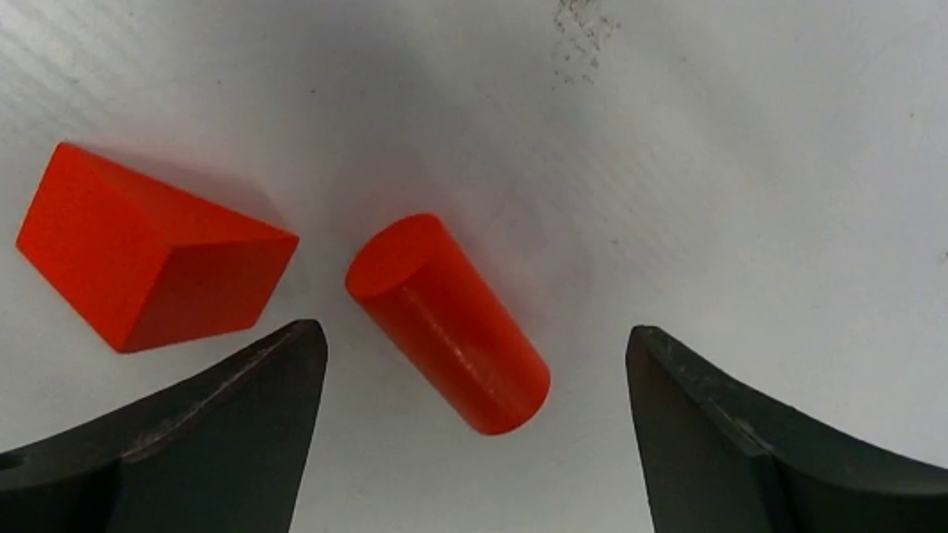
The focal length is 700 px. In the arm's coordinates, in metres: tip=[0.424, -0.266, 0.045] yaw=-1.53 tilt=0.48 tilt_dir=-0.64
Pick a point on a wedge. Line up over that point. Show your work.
Wedge: pixel (148, 248)
Where the gripper would land: (474, 337)
Error right in the image: about -0.058 m
Error up in the image: about 0.030 m
Image right, in the arm's axes = (cos(yaw), sin(yaw)) = (cos(-1.53), sin(-1.53)) = (0.041, -0.999)
Image up, in the arm's axes = (-sin(yaw), cos(yaw)) = (0.999, 0.041)
Move = error right * image right + error up * image up = -0.058 * (0.041, -0.999) + 0.030 * (0.999, 0.041) = (0.028, 0.059) m
New position = tip + move = (0.424, -0.266) + (0.028, 0.059) = (0.452, -0.207) m
Distance to move = sqrt(0.028^2 + 0.059^2) = 0.065 m
Lined up to begin with (within 0.02 m)? 0.065 >= 0.02, so no
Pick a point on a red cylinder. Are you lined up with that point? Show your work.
Red cylinder: pixel (449, 325)
Where the gripper would land: (474, 337)
Error right in the image: about -0.006 m
Error up in the image: about 0.007 m
Image right, in the arm's axes = (cos(yaw), sin(yaw)) = (cos(-1.53), sin(-1.53)) = (0.041, -0.999)
Image up, in the arm's axes = (-sin(yaw), cos(yaw)) = (0.999, 0.041)
Move = error right * image right + error up * image up = -0.006 * (0.041, -0.999) + 0.007 * (0.999, 0.041) = (0.007, 0.006) m
New position = tip + move = (0.424, -0.266) + (0.007, 0.006) = (0.431, -0.260) m
Distance to move = sqrt(0.007^2 + 0.006^2) = 0.009 m
Lined up (within 0.02 m)? 0.009 < 0.02, so yes
